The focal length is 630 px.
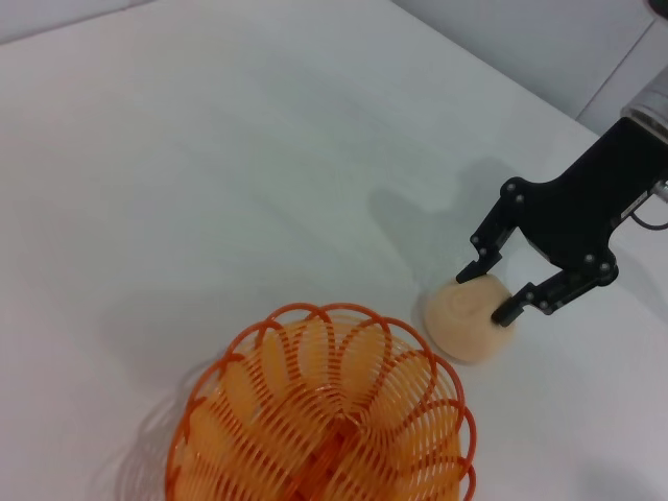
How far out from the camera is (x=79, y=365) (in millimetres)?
316

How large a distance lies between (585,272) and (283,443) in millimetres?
191

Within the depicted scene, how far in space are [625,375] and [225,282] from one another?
32.0 centimetres

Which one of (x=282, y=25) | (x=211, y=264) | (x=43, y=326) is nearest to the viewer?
(x=43, y=326)

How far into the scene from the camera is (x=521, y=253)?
553mm

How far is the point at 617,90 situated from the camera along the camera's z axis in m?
0.762

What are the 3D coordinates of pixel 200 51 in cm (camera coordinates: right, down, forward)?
(-11.0, -17.6, 55.7)

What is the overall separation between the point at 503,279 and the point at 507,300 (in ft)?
0.330

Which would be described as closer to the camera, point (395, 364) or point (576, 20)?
point (395, 364)

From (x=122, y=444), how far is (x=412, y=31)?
0.649m

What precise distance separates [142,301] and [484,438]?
0.724 ft

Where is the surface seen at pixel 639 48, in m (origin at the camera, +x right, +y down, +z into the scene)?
(0.355, -0.233, 0.730)

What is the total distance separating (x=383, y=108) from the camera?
2.056 ft

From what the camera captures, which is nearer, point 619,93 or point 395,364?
point 395,364

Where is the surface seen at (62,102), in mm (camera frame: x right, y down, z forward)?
(-181, -103, 439)

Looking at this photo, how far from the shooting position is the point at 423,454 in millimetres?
346

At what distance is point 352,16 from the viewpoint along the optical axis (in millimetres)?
751

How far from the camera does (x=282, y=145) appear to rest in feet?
1.683

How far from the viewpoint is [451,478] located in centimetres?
34.3

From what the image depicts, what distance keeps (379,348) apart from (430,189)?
0.765 feet

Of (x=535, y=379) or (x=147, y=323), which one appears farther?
(x=535, y=379)

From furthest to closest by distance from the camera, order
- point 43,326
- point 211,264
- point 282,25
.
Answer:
point 282,25, point 211,264, point 43,326

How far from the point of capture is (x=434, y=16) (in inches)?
33.08
